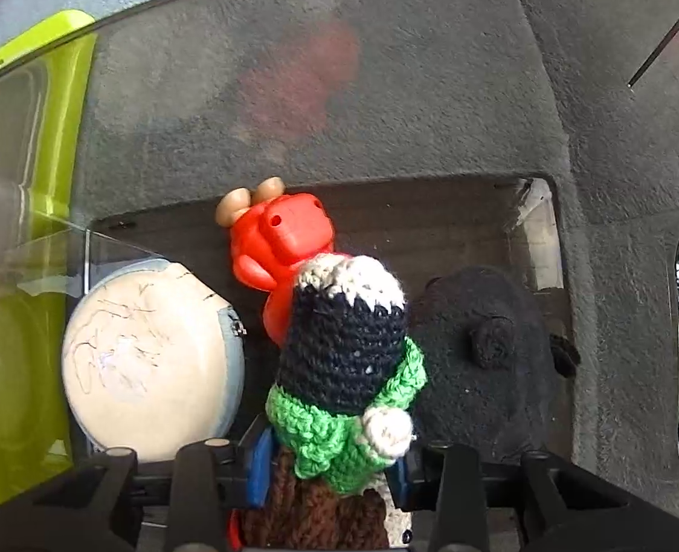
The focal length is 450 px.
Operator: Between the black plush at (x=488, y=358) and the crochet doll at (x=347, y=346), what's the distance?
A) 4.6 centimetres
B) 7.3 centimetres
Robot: B) 7.3 centimetres
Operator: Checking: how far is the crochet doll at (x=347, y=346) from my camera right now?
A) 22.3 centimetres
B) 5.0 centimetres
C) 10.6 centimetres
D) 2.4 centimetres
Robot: C) 10.6 centimetres
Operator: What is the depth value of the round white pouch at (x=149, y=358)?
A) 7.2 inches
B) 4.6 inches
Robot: A) 7.2 inches
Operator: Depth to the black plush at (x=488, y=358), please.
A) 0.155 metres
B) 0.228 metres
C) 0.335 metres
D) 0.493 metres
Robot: A) 0.155 metres
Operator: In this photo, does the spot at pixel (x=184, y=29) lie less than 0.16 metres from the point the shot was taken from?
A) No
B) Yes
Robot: A) No
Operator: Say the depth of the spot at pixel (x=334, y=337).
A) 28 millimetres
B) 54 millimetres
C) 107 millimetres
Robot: C) 107 millimetres
